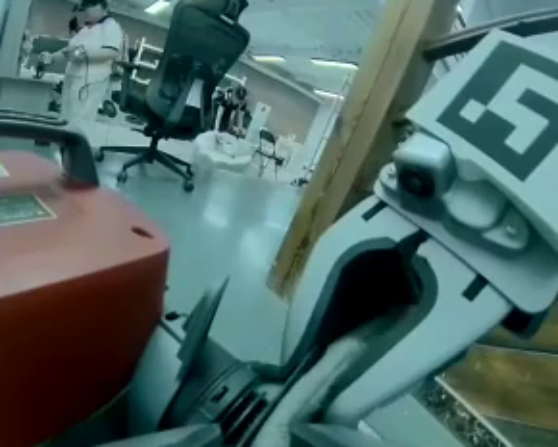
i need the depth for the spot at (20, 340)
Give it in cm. Approximately 6.1 cm.
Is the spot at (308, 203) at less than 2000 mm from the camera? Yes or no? Yes
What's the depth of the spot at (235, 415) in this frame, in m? Approximately 0.109 m.
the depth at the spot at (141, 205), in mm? It's 1327 mm away.
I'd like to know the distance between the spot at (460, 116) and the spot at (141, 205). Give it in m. Roughly 1.415 m.
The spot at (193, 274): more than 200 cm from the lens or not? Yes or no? No
